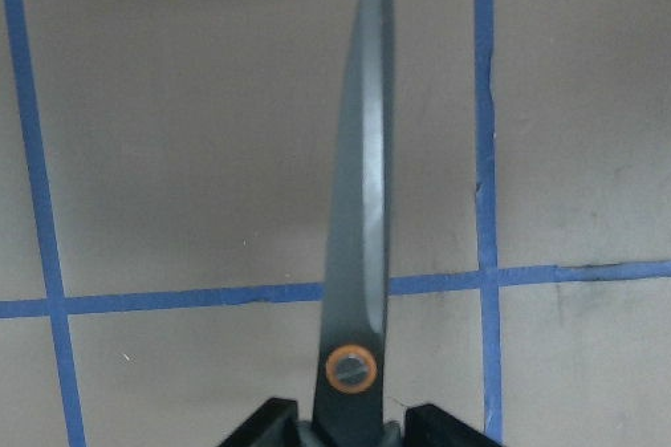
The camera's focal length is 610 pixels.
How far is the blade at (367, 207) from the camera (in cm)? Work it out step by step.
Actual size ~ 1.3 cm
Edges: (331, 206), (387, 208)
Apparent size = sqrt((387 - 331)**2 + (208 - 206)**2) = 56 px
Depth = focal length * actual size / apparent size = 610 * 1.3 / 56 = 14.2 cm
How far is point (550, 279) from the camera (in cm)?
32.5
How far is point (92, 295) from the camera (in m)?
0.329
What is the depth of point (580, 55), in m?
0.318
